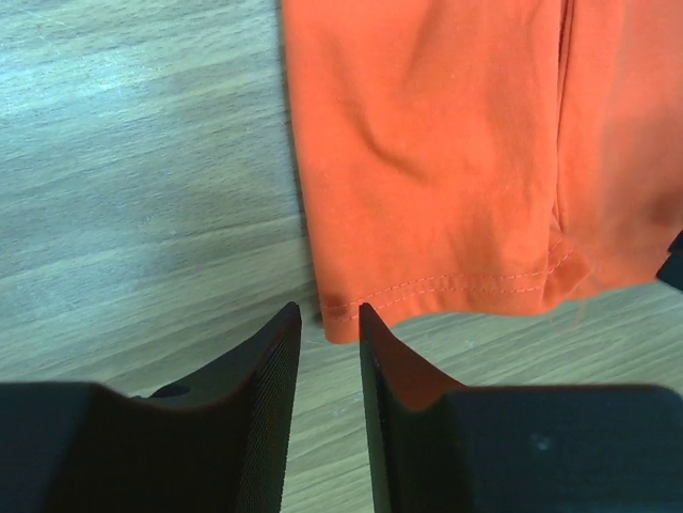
### Which has the lower depth value, the hem near [448, 286] or the point at [92, 339]?
point at [92, 339]

### does the point at [64, 340] sit closer to the lens than the point at [564, 414] does
no

### How far is it from the hem near [448, 286] over to the point at [92, 339]? Report lengths in cm. Digits only.
14.1

### Which of the point at [597, 79] or the point at [108, 146] is the shorter distance from the camera?
point at [108, 146]

### Which one's further back, the point at [155, 351] or the point at [296, 35]?
point at [155, 351]

### Estimate the distance that separates the point at [597, 79] and the point at [108, 146]. Report lengths in cm. Digits only.
18.2

